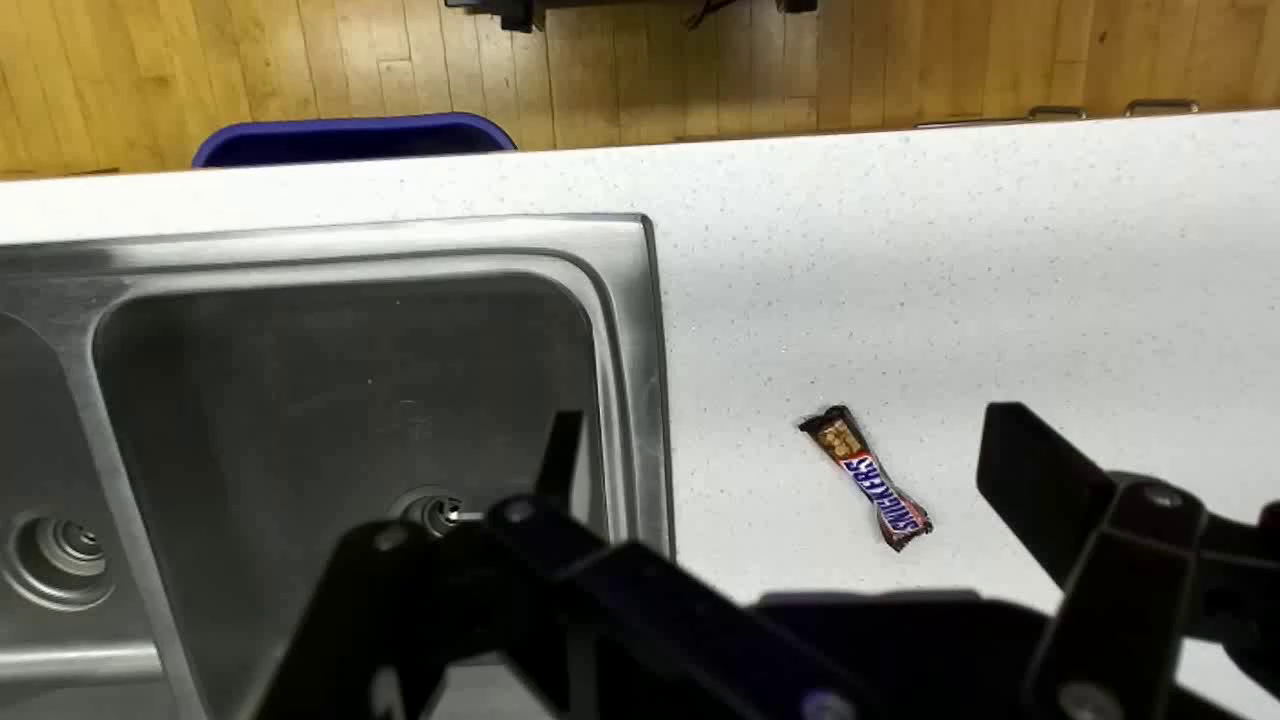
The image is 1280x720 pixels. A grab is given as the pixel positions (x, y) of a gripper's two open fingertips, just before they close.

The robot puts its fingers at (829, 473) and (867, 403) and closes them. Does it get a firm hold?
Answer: Yes

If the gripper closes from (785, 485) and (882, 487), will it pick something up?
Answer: No

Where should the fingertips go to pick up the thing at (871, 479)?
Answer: [[849, 491], [894, 462]]

